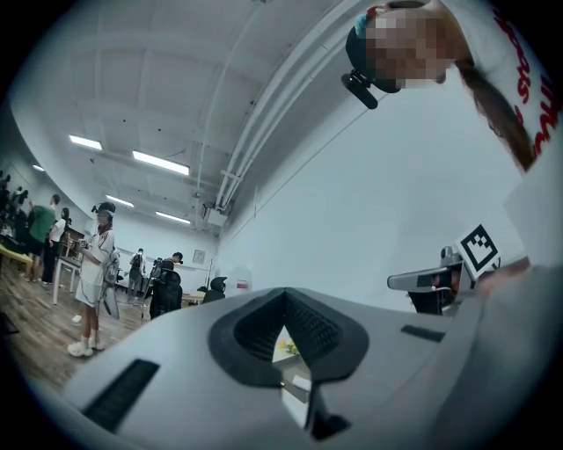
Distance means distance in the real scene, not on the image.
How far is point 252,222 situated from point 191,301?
397.3cm

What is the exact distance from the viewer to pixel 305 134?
1368 mm

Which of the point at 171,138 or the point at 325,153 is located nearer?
the point at 325,153

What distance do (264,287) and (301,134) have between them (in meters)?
1.815

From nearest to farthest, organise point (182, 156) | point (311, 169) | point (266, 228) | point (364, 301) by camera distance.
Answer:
1. point (364, 301)
2. point (311, 169)
3. point (266, 228)
4. point (182, 156)

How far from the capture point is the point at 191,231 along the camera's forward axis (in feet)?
14.179

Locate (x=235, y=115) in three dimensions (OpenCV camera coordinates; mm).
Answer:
(-833, -1921, 1845)

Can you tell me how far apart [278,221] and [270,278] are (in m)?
0.555

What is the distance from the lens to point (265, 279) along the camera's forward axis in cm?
122.4

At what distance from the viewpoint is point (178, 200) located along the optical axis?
3.439m

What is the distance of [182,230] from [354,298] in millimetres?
5363

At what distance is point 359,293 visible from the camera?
1.637 ft

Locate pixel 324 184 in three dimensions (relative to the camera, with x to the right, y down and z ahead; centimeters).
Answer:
(28.8, -28.8, 88.1)

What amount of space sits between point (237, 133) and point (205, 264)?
430.8 centimetres

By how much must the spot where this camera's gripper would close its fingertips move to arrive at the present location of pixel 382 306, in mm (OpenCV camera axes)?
(383, 268, 290)

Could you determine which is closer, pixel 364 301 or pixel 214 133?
pixel 364 301

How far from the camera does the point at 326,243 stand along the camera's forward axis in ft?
2.433

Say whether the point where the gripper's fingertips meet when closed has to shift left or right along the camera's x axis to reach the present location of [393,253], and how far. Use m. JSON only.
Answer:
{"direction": "right", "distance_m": 0.430}

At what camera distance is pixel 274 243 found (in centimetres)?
127.0

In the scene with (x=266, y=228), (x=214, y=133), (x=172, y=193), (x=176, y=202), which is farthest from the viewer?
(x=176, y=202)

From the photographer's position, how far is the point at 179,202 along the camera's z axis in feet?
11.507

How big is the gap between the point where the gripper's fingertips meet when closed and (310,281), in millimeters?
735

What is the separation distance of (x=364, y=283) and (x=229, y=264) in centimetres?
267.7

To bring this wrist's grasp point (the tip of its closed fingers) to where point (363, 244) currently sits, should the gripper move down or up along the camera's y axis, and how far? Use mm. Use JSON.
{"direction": "down", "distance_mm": 37}

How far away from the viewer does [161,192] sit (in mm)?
3056

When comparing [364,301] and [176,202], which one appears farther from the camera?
[176,202]

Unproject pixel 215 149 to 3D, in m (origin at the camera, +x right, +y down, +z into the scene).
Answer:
(-1.379, -1.535, 2.301)
